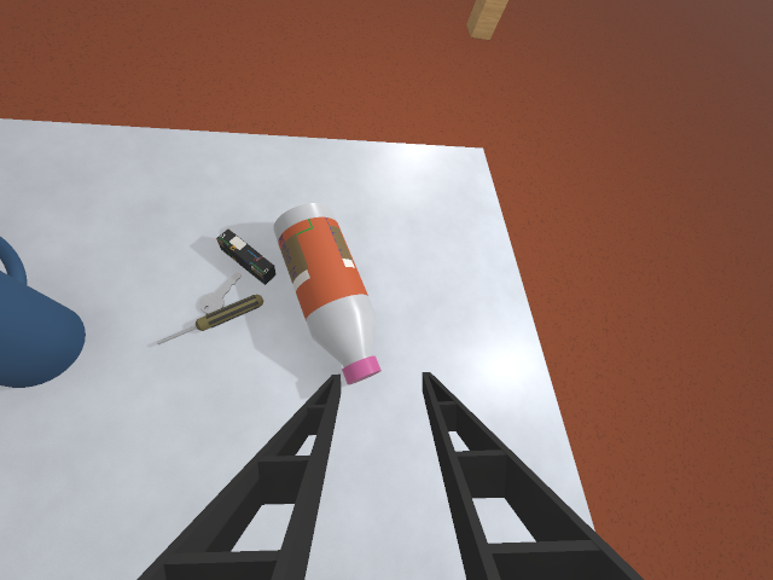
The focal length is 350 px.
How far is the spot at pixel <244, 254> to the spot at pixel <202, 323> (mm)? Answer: About 68 millimeters.
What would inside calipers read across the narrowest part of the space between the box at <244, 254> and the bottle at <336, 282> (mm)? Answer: About 9 millimeters.
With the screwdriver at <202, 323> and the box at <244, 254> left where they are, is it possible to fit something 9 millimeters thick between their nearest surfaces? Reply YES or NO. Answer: YES.
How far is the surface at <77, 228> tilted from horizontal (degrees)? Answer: About 0 deg.
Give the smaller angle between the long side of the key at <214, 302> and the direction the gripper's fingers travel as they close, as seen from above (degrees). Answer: About 48 deg.
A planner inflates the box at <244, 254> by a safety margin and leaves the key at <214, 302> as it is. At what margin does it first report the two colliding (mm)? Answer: About 6 millimeters.
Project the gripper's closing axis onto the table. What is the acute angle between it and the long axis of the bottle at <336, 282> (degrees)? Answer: About 68 deg.
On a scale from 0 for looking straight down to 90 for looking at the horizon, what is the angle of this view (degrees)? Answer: About 26 deg.
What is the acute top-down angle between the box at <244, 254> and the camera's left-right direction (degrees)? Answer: About 37 deg.
